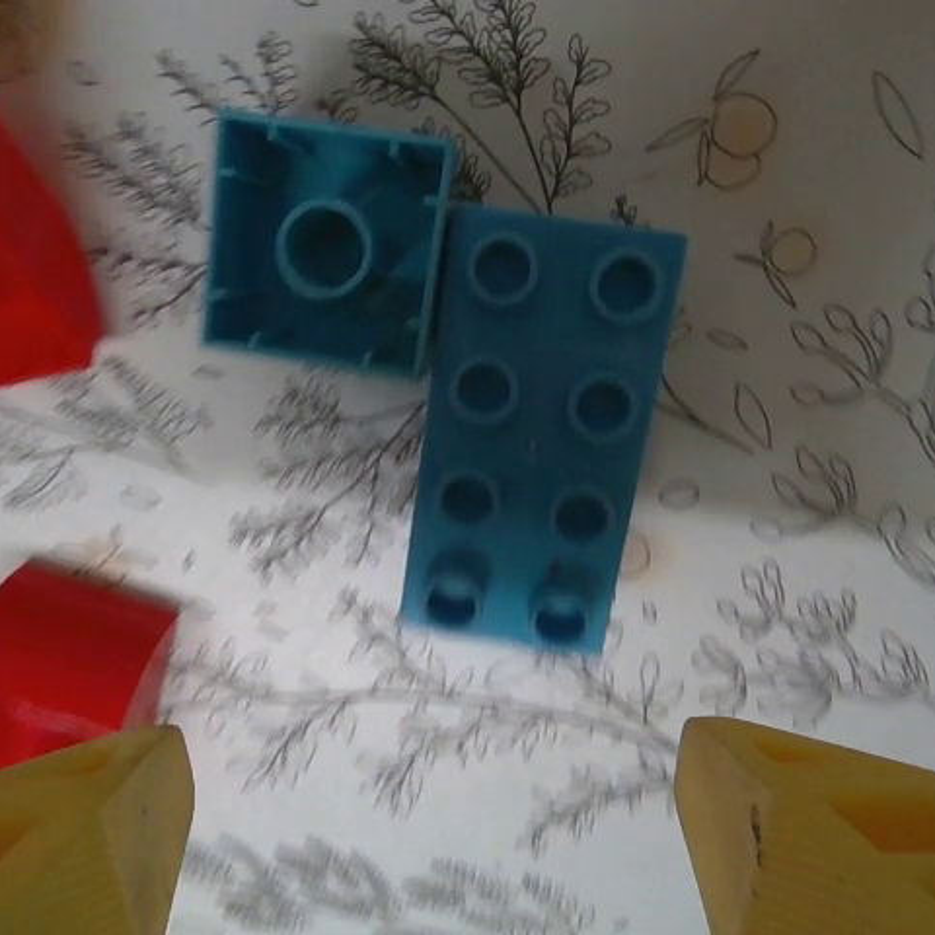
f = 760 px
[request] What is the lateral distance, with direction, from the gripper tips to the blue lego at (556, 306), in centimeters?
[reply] Probably 1.7 cm right.
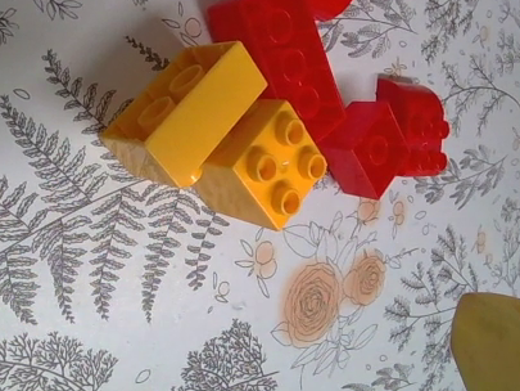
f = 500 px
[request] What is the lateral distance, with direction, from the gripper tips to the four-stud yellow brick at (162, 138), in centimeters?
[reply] Probably 1.1 cm left.
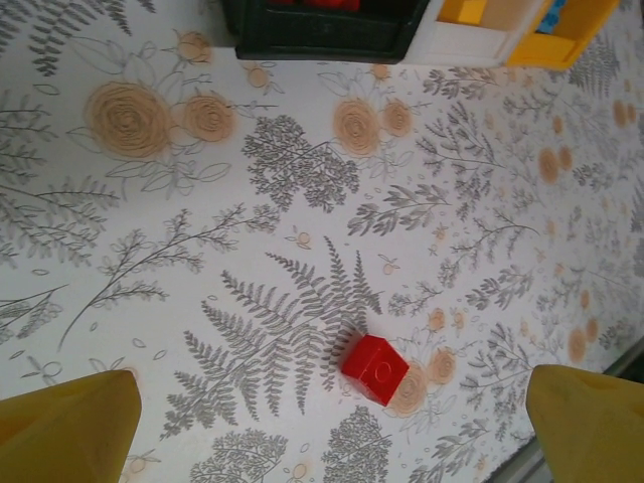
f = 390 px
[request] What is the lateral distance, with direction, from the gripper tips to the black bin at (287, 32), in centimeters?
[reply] Probably 2.3 cm left.
